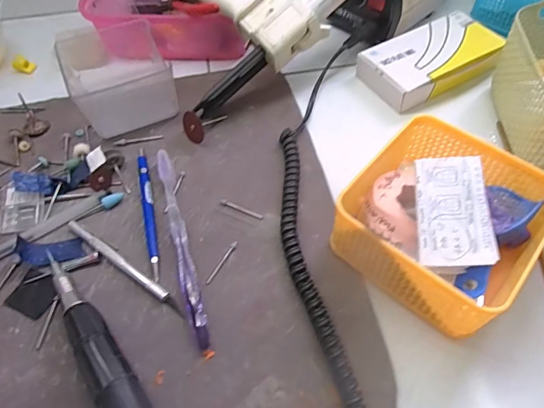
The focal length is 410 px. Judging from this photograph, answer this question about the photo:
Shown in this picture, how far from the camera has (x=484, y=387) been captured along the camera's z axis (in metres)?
0.280

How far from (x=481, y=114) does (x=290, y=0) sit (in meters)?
0.240

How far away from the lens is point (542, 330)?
0.297 meters

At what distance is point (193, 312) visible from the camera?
1.019 feet

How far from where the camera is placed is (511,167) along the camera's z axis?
31.5cm

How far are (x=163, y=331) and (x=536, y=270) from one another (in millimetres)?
297

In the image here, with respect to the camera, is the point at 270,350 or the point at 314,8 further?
the point at 314,8

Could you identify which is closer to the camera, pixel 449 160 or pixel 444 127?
pixel 449 160

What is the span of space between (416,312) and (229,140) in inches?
9.50

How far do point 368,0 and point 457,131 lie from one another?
0.212 m

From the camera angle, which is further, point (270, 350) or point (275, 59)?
point (275, 59)

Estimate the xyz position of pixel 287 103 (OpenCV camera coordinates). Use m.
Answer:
(0.017, -0.110, 0.446)

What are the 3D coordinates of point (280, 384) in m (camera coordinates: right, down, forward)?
(0.006, 0.126, 0.287)

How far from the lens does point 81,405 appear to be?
283 mm

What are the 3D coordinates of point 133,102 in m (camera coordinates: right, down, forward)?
(-0.136, -0.100, 0.409)

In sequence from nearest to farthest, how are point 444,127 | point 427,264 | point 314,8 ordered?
point 427,264
point 444,127
point 314,8

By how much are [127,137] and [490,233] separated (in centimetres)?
34.6

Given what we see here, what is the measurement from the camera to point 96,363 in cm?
27.3

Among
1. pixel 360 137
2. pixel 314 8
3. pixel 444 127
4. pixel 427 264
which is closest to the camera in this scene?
pixel 427 264

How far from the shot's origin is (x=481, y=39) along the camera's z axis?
1.467 ft

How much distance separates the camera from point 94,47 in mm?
489

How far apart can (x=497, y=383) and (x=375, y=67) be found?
310 mm

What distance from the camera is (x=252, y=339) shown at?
30.4cm
